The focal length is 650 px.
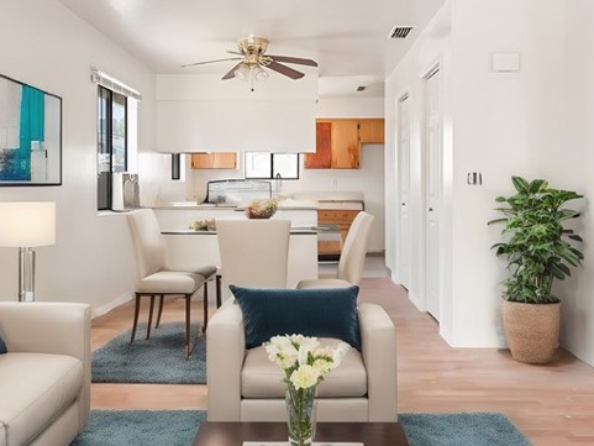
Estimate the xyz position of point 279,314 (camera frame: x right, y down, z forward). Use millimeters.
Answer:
(-83, 429, 3128)

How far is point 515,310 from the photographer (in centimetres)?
452

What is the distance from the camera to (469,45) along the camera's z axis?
478 cm

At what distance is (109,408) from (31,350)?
27.4 inches

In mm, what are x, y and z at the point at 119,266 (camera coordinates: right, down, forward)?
(-1814, 430, 6650)

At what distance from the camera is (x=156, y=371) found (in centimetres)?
426

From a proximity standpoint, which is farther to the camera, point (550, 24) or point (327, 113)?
point (327, 113)

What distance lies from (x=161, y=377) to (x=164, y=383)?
0.34 ft

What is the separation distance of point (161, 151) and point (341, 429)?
6.32 m

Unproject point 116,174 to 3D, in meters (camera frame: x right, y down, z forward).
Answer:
(-1.87, -0.51, 6.68)

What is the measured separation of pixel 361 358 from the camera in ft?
9.98

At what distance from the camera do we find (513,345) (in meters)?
4.58

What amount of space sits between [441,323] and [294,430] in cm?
353

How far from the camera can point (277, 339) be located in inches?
83.3

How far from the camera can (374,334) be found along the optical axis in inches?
115

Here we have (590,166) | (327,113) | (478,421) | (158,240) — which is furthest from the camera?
(327,113)

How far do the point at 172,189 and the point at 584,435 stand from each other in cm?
694

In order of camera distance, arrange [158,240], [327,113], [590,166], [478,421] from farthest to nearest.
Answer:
[327,113] → [158,240] → [590,166] → [478,421]

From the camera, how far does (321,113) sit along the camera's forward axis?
10379 millimetres

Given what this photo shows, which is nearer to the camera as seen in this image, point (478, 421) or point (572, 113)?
point (478, 421)

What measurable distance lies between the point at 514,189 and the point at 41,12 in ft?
12.3

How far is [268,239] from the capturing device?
461cm

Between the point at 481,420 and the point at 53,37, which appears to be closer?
the point at 481,420
